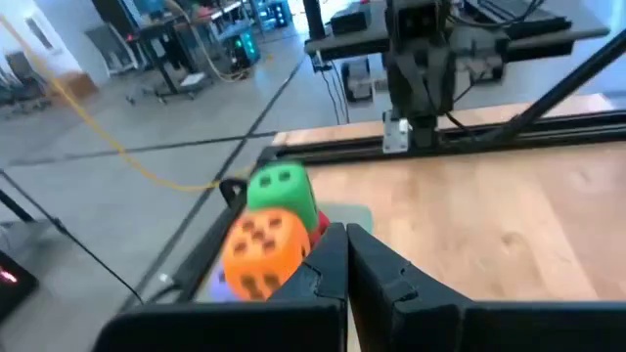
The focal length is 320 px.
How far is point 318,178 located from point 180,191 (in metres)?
1.987

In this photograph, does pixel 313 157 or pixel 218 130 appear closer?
pixel 313 157

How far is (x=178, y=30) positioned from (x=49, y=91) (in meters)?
2.970

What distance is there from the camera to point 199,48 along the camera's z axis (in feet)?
14.174

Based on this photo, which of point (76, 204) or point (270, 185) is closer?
point (270, 185)

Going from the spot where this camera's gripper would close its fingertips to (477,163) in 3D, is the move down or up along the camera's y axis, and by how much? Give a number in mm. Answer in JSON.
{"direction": "up", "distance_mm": 47}

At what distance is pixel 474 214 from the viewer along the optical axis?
49.6 cm

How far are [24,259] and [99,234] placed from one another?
1.774ft

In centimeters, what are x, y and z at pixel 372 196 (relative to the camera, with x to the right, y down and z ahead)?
(10.6, 3.2, 59.2)

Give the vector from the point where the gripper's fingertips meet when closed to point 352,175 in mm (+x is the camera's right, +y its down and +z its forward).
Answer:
(66, -26, 546)

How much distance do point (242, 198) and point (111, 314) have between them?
4.694 ft

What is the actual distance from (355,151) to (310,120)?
2115 mm

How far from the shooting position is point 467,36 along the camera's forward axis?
35.6 cm

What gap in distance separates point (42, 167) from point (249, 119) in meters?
2.481

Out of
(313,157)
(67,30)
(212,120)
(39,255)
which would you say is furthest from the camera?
(67,30)

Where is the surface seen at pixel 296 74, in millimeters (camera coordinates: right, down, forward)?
(-225, -1252, 3804)

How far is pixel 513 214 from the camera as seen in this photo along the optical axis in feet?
1.567

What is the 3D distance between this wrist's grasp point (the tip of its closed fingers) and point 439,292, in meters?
0.050

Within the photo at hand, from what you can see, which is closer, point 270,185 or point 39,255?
point 270,185

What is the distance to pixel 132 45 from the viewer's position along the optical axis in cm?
438.2

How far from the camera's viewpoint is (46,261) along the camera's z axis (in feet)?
6.869

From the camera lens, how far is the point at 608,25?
715 mm

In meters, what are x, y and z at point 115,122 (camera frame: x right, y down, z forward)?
(-2.601, -0.733, 4.092)

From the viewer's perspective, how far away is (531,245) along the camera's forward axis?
0.430 meters

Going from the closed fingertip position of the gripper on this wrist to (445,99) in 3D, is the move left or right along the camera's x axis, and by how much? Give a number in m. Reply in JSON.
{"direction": "right", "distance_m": 0.133}

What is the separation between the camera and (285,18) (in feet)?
16.898

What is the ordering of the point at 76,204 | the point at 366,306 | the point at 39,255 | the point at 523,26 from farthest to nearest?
1. the point at 76,204
2. the point at 39,255
3. the point at 523,26
4. the point at 366,306
